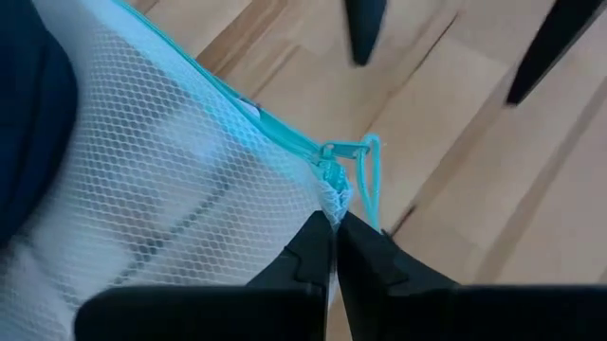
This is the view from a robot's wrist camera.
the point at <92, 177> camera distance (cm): 16.2
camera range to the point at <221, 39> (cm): 22.4
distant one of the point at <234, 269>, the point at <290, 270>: point at <234, 269>
